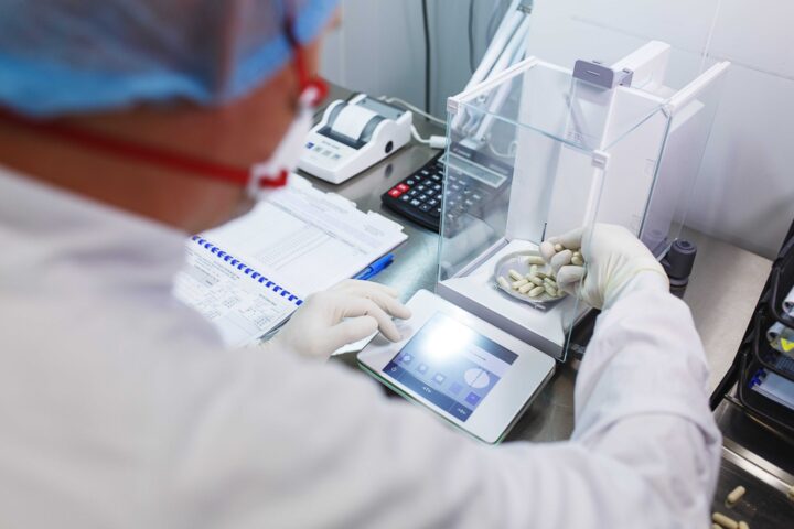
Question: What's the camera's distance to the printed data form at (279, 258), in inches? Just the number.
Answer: 55.6

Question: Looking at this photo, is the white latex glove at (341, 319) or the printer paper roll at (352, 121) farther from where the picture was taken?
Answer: printer paper roll

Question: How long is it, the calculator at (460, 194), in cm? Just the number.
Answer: 17.0

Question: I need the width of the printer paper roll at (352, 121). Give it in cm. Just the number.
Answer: 5.1

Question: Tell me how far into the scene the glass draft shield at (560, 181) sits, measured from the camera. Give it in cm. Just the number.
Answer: 124.9

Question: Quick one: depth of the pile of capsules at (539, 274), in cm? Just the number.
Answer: 130.6

